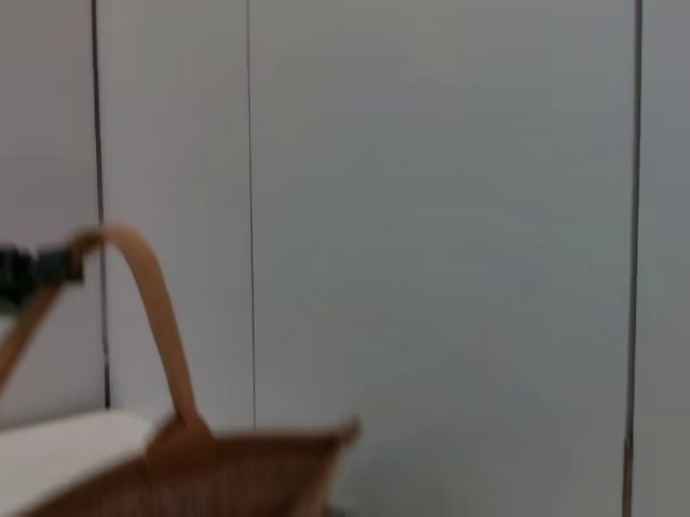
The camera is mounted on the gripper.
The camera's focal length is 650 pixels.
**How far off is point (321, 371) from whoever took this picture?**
0.639 meters

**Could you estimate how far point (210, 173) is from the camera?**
0.733 meters

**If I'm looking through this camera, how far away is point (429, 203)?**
0.506 meters

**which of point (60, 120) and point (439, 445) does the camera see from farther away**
Point (60, 120)

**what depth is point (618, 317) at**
0.410 meters

